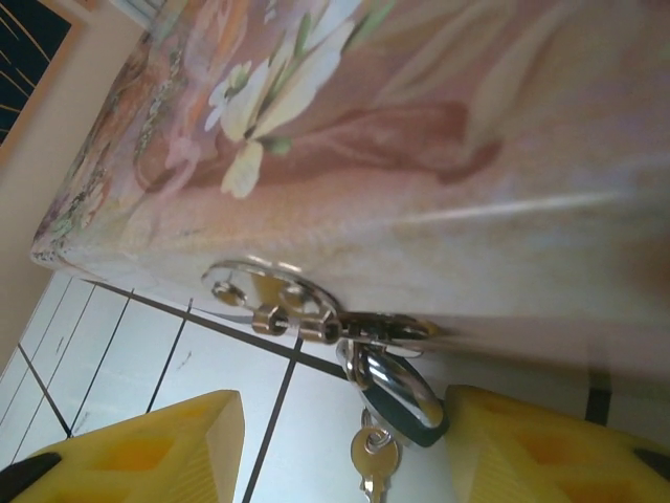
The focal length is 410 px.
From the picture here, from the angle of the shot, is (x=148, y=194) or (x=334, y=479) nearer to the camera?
(x=148, y=194)

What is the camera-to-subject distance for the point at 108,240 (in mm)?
76

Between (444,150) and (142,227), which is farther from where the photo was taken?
(142,227)

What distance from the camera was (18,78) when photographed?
1.832 feet

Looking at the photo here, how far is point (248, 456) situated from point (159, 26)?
15.8cm

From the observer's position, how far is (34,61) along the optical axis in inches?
22.40

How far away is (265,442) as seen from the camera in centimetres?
15.0

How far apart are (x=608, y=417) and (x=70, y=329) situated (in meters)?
0.417

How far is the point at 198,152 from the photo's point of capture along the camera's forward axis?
0.207ft

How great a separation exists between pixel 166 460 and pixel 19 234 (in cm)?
63.5

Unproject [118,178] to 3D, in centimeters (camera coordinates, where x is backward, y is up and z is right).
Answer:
(-9.0, 1.7, -4.8)

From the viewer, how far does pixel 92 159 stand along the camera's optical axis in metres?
0.123

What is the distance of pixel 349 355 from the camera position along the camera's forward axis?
3.07 inches

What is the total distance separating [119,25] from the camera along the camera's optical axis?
637mm

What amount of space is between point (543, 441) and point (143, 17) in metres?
0.783

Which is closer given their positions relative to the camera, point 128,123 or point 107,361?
point 128,123

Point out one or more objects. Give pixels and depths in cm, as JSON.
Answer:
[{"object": "padlock", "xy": [401, 419], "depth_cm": 8.1}, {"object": "pink picture tin", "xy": [418, 135], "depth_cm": 3.2}, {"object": "small brassy key", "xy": [375, 463], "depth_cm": 11.6}, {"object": "metal hasp", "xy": [276, 299], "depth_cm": 5.5}]

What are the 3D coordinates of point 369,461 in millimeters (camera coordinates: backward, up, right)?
(-118, -59, 10)
